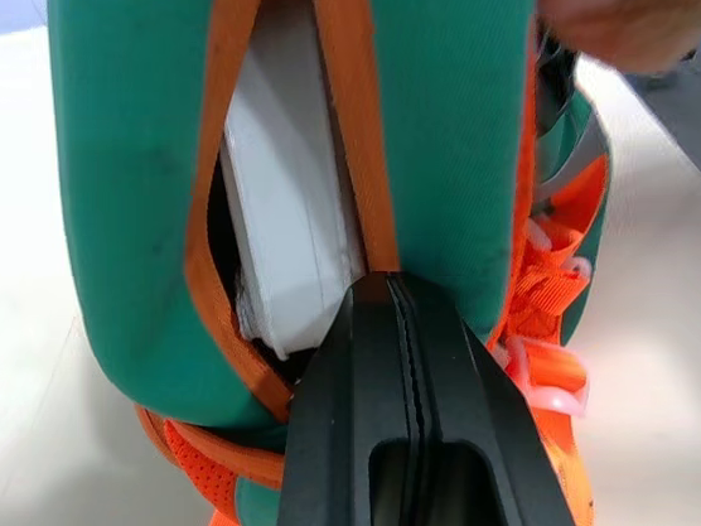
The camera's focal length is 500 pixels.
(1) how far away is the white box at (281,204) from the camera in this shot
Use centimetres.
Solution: 8.4 cm
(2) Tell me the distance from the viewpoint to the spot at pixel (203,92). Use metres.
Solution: 0.069 m
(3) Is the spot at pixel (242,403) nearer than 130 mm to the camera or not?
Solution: yes
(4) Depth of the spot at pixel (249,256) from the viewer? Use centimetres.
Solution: 8.5 cm
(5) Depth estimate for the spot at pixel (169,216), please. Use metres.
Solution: 0.076 m
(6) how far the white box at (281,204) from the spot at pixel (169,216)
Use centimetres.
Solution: 1.8 cm
